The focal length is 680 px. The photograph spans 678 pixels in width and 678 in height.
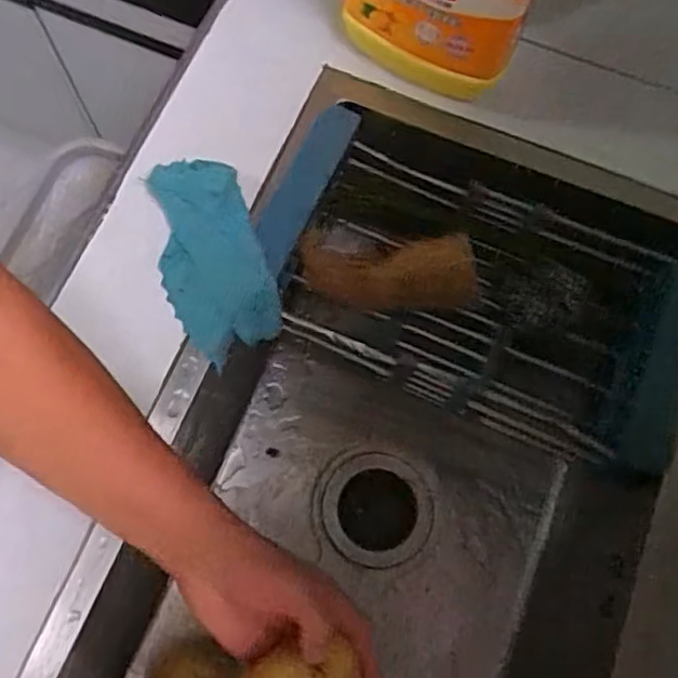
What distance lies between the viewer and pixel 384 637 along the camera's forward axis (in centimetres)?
64.5

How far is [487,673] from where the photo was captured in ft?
2.045

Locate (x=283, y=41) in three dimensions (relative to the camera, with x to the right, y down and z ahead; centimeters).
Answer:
(-5.0, -26.9, 61.0)

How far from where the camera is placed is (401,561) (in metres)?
0.673

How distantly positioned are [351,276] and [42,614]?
1.173ft

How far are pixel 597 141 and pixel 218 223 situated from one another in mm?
329

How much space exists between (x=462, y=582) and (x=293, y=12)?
0.558m

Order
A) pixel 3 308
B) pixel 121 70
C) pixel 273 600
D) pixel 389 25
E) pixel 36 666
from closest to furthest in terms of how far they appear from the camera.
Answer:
pixel 3 308 < pixel 273 600 < pixel 36 666 < pixel 389 25 < pixel 121 70

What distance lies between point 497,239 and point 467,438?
203mm

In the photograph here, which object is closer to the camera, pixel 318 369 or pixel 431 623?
pixel 431 623

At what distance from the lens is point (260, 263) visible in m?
0.539

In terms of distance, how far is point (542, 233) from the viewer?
0.616m

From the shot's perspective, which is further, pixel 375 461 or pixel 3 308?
pixel 375 461

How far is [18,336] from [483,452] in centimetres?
47.4

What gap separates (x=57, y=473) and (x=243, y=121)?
35.0 cm

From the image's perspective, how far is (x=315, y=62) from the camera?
610 millimetres

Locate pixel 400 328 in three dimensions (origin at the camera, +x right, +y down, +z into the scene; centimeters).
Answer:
(5.7, -1.0, 62.5)

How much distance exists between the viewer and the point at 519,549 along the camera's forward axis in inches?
26.05

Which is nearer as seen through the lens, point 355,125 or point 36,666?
point 36,666

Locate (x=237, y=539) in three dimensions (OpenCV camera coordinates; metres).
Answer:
(-0.060, 0.118, 0.399)

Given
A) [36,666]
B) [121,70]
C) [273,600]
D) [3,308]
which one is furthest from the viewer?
[121,70]

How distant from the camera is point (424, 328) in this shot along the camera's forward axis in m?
0.627

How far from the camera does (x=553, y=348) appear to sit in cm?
62.8
